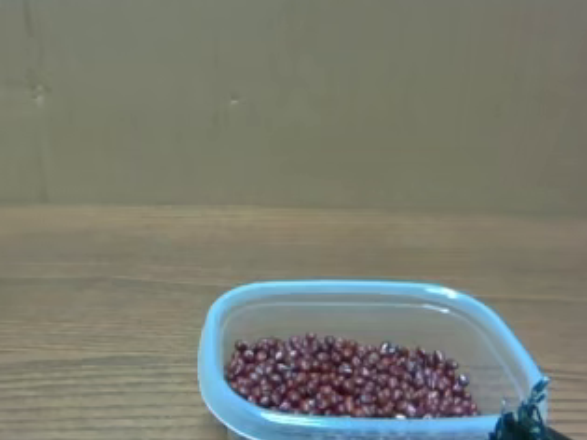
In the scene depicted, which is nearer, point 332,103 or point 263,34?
point 263,34

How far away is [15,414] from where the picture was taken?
33.4cm

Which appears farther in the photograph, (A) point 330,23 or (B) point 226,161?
(B) point 226,161

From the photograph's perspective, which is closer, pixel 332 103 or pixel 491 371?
pixel 491 371

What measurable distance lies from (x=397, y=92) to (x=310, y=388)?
1.191ft

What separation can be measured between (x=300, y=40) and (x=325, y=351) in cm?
32.6

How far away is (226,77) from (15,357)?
12.66 inches

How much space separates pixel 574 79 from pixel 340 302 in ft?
1.282

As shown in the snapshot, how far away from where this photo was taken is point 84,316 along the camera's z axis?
1.410 ft

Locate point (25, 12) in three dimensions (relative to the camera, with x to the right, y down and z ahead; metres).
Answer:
(-0.246, -0.192, 0.524)

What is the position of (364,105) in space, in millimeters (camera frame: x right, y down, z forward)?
(65, -110, 600)

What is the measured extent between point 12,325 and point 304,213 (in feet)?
1.022

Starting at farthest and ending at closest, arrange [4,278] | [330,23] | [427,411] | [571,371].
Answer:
[330,23], [4,278], [571,371], [427,411]

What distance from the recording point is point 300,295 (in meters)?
0.353

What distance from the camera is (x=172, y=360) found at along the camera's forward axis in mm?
394

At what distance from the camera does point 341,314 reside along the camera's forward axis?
35.8 cm

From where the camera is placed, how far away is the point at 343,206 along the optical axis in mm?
644

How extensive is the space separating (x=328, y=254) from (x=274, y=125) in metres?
0.142

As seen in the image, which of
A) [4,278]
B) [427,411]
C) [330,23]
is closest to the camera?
[427,411]

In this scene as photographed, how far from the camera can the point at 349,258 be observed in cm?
54.3

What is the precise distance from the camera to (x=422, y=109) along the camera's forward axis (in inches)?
23.96

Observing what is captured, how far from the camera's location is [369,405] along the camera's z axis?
31.2 cm

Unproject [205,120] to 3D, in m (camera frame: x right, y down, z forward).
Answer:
(-0.087, -0.098, 0.588)
